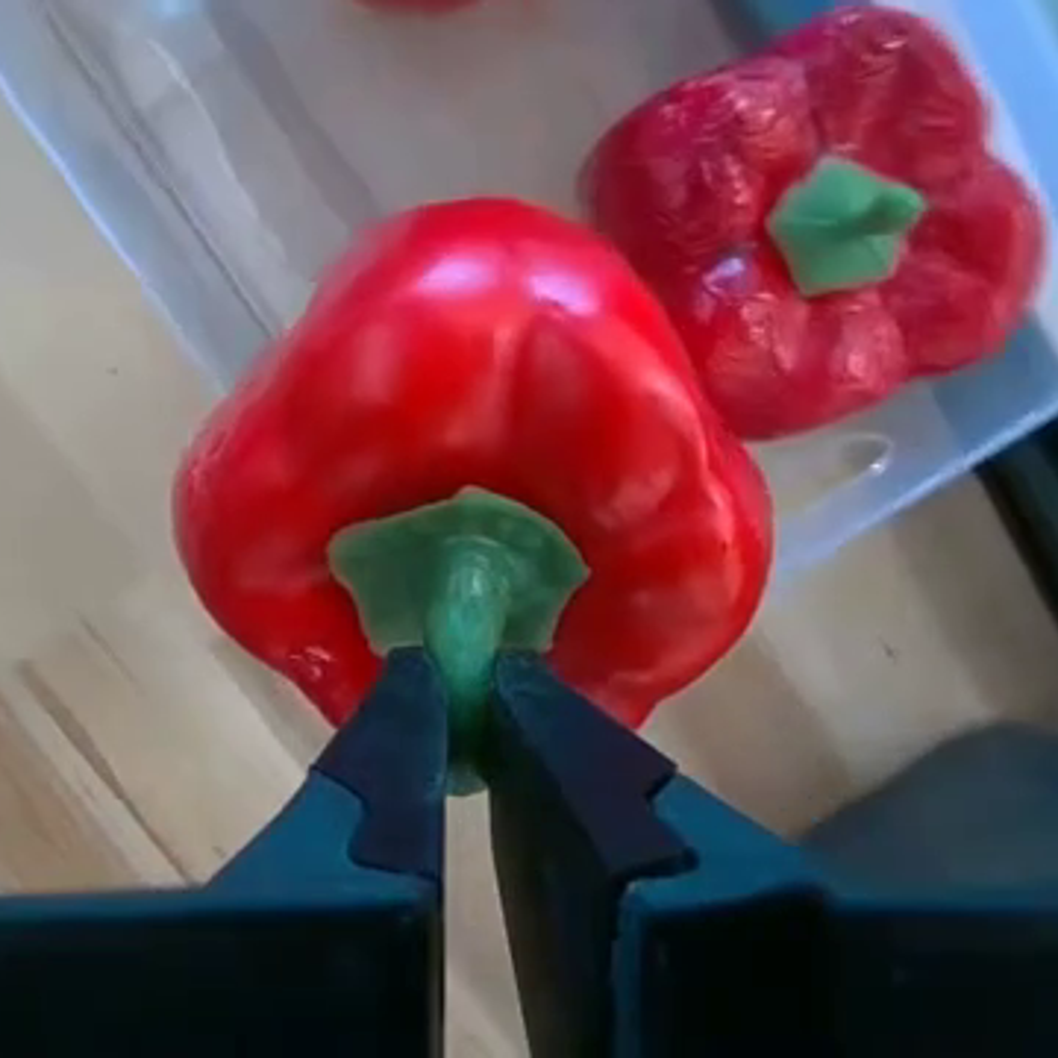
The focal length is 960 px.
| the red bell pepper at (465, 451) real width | 2.7 in |
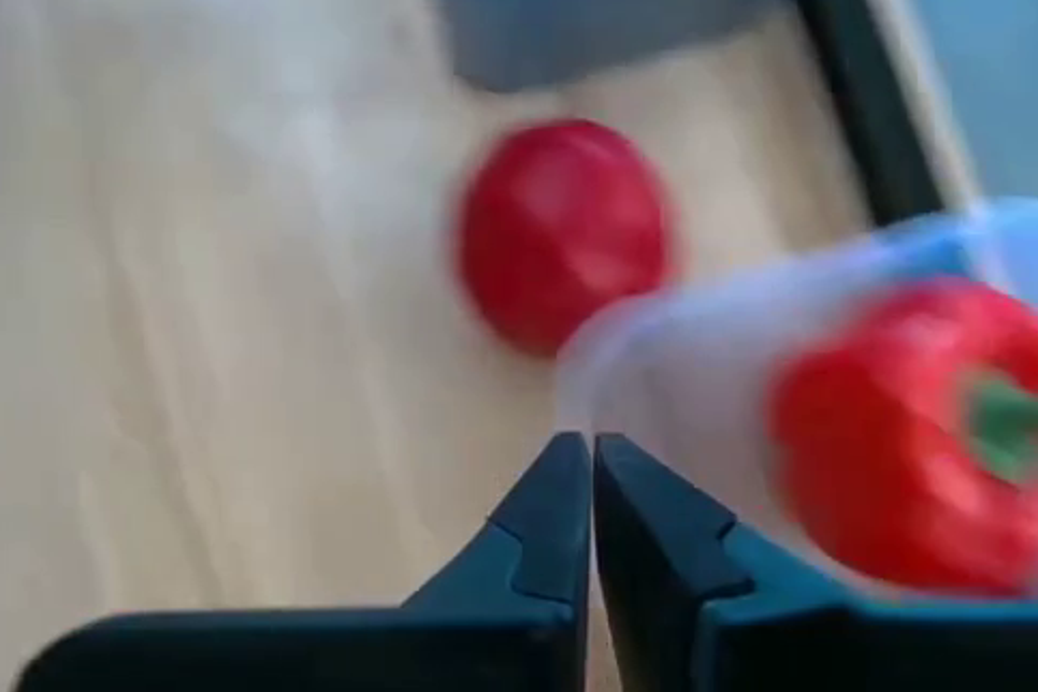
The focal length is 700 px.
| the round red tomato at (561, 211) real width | 2.4 in |
